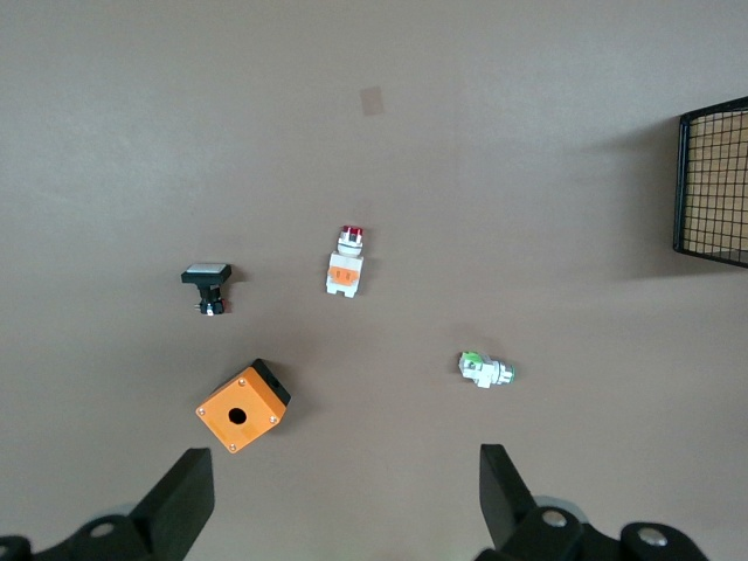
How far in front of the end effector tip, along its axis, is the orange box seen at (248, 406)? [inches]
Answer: 14.2 inches.
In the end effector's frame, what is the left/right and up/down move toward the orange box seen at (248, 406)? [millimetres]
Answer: 143 millimetres to the left, then 113 millimetres down.
